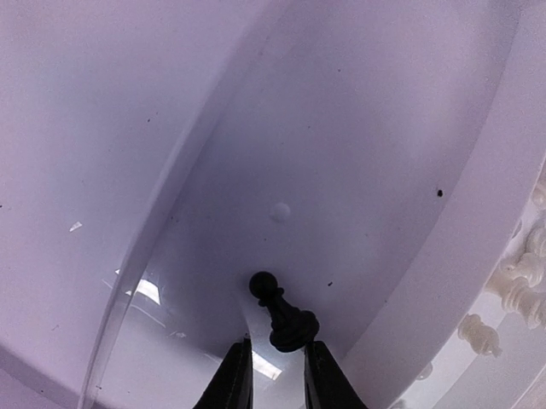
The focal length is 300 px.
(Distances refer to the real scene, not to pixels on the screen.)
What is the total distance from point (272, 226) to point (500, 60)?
0.093 meters

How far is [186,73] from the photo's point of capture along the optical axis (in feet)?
0.217

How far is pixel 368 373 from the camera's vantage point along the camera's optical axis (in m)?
0.088

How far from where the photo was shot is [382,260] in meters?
0.082

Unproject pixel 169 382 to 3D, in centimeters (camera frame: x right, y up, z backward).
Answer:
(-3.6, -6.0, -8.6)

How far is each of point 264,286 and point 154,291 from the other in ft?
0.101

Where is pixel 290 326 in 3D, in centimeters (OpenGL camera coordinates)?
(0.5, -3.5, -8.3)

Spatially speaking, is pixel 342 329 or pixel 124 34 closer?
pixel 124 34

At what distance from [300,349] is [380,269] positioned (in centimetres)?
3.5

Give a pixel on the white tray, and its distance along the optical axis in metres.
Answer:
(358, 128), 0.073 metres

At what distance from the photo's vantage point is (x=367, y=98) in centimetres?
7.2

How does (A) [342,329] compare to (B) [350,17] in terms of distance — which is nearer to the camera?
(B) [350,17]

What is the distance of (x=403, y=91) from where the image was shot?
0.072 meters

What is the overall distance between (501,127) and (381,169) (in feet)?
0.159

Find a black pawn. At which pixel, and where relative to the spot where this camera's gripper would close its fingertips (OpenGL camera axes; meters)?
[283, 313], offset (0.001, 0.020, 0.012)

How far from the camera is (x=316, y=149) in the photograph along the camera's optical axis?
74 mm

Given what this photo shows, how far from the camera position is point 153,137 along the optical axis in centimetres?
6.9

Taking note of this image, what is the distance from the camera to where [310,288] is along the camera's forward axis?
0.082 meters
